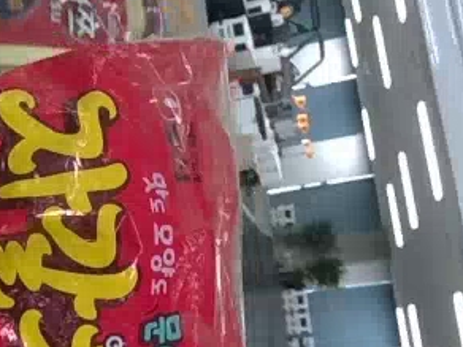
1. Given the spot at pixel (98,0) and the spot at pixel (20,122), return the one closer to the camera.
the spot at pixel (20,122)
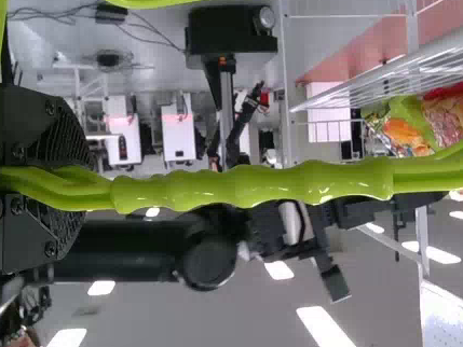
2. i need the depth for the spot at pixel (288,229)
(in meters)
0.461 meters
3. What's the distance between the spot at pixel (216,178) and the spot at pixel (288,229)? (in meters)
0.333 meters
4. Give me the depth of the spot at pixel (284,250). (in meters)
0.468 meters
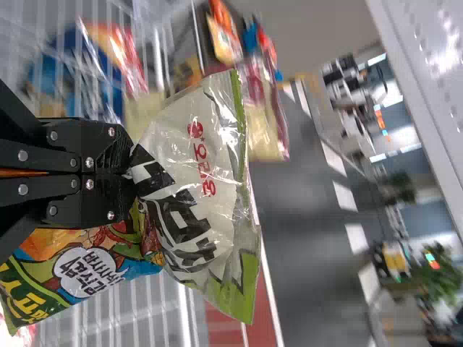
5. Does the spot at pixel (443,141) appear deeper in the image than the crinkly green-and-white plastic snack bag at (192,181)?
yep
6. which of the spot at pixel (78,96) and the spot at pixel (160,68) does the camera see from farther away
the spot at pixel (160,68)
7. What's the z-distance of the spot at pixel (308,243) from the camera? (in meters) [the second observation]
0.463 meters
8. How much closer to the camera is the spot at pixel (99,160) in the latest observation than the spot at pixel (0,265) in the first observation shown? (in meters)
0.046 meters
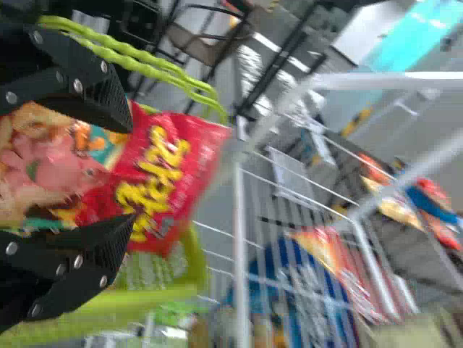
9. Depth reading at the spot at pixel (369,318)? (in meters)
0.360 meters
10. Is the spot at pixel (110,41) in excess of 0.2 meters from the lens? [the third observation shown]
yep
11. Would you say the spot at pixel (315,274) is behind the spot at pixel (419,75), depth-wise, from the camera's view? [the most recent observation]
yep
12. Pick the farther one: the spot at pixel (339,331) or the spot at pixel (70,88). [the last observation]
the spot at pixel (339,331)
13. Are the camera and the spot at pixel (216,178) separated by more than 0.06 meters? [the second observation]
yep
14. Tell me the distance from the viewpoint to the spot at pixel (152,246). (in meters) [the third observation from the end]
0.464 meters
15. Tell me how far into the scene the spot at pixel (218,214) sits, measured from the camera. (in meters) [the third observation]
0.153 meters
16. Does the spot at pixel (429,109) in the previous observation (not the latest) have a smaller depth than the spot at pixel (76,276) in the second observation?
yep
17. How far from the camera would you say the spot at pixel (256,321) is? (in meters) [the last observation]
0.404 meters
